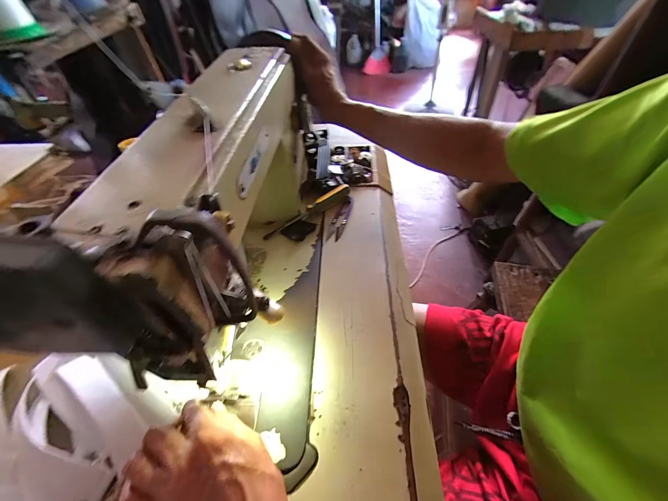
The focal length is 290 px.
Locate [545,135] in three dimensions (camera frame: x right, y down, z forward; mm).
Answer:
(228, -124, 308)

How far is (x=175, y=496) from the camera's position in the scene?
0.203m

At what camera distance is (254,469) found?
0.215 meters

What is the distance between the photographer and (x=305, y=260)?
42.2 centimetres

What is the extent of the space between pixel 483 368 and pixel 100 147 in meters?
1.391

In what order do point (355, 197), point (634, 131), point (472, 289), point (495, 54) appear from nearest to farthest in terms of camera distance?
1. point (634, 131)
2. point (355, 197)
3. point (472, 289)
4. point (495, 54)

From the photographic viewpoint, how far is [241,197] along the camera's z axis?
240 mm

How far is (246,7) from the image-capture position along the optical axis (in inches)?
33.68

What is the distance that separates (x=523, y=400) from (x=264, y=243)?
41.7 cm

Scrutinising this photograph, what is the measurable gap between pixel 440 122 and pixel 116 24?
555mm

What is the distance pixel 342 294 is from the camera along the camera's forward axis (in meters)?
0.375

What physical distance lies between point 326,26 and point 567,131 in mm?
2094

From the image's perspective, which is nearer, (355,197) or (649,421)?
(649,421)

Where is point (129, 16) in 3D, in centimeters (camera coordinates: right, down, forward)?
(-37.0, -42.3, 51.6)

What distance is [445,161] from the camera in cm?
48.1

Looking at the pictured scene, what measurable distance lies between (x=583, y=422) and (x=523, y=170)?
10.25 inches

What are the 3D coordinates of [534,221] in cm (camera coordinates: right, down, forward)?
(67.0, -9.6, 95.4)

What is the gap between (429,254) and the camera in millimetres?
1408

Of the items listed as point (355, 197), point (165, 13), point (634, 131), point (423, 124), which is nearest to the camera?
point (634, 131)

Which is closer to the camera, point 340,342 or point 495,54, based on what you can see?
point 340,342

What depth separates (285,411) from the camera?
0.287m

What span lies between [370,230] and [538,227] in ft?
2.608

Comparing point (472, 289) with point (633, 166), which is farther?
point (472, 289)
